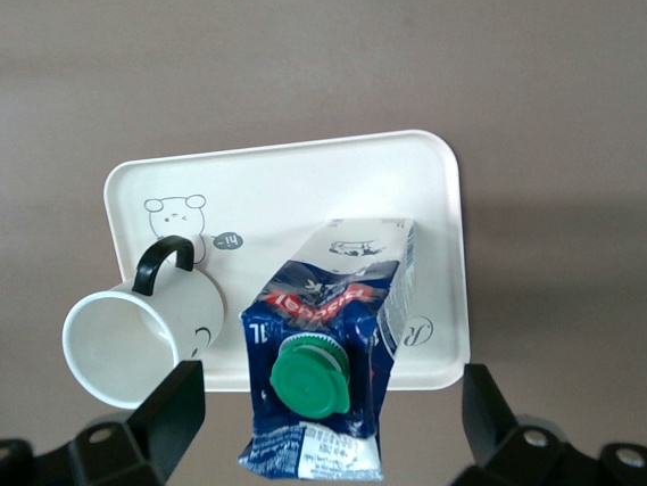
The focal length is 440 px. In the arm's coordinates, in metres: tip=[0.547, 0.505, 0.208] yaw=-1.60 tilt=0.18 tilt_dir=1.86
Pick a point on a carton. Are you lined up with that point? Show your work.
Carton: at (324, 315)
Spot straight below the gripper: (340, 369)
Offset right in the image ≈ -0.013 m
Offset up in the image ≈ 0.010 m
Image right, in the arm's axes = (cos(yaw), sin(yaw)) = (cos(-1.60), sin(-1.60)) = (-0.029, -1.000)
Image up, in the arm's axes = (-sin(yaw), cos(yaw)) = (1.000, -0.029)
Move = offset right * image right + offset up * image up = -0.013 * (-0.029, -1.000) + 0.010 * (1.000, -0.029) = (0.010, 0.013) m
Goal = tip + move = (0.547, 0.505) + (0.010, 0.013) = (0.557, 0.518) m
Distance to move = sqrt(0.010^2 + 0.013^2) = 0.016 m
Lined up (within 0.02 m)? 0.016 < 0.02, so yes
